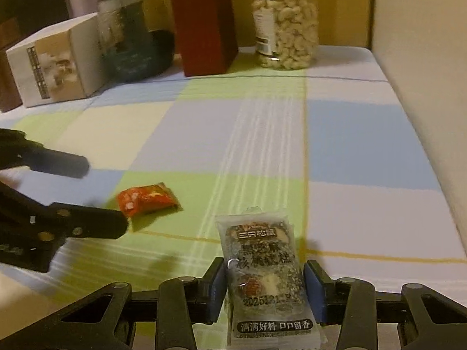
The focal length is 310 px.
Would you mind estimating how wide the small red snack packet is? In centimetres, please. -> 2.1cm
